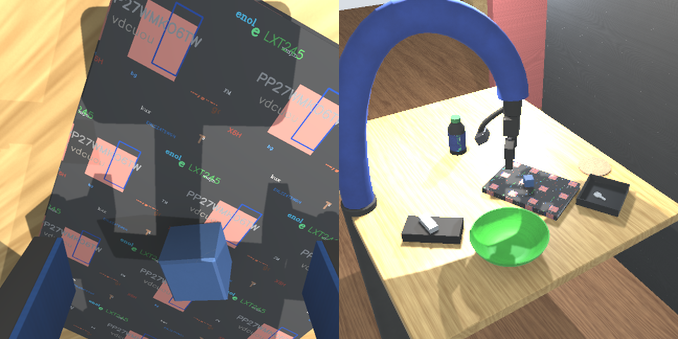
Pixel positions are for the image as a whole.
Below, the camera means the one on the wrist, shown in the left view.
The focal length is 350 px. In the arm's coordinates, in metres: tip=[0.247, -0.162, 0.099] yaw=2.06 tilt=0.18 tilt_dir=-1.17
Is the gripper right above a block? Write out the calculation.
Block: pixel (196, 262)
Going straight down, the gripper lands at: (218, 152)
Error right in the picture ≈ -0.004 m
Error up in the picture ≈ -0.039 m
Picture right, in the arm's axes = (cos(yaw), sin(yaw)) = (cos(2.06), sin(2.06)) = (-0.470, 0.883)
Picture up, in the arm's axes = (-sin(yaw), cos(yaw)) = (-0.883, -0.470)
Move = error right × picture right + error up × picture up = -0.004 × (-0.470, 0.883) + (-0.039) × (-0.883, -0.470) = (0.036, 0.015) m
New position = tip + move = (0.247, -0.162) + (0.036, 0.015) = (0.283, -0.147) m
Length of the move = √(0.036² + 0.015²) = 0.039 m
Lined up (within 0.02 m)? 0.039 ≥ 0.02, so no
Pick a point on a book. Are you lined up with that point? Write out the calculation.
Book: pixel (230, 158)
Going straight down, the gripper lands at: (218, 152)
Error right in the picture ≈ 0.005 m
Error up in the picture ≈ -0.003 m
Picture right, in the arm's axes = (cos(yaw), sin(yaw)) = (cos(2.06), sin(2.06)) = (-0.470, 0.883)
Picture up, in the arm's axes = (-sin(yaw), cos(yaw)) = (-0.883, -0.470)
Move = error right × picture right + error up × picture up = 0.005 × (-0.470, 0.883) + (-0.003) × (-0.883, -0.470) = (0.000, 0.006) m
New position = tip + move = (0.247, -0.162) + (0.000, 0.006) = (0.247, -0.156) m
Length of the move = √(0.000² + 0.006²) = 0.006 m
Lined up (within 0.02 m)? 0.006 < 0.02, so yes
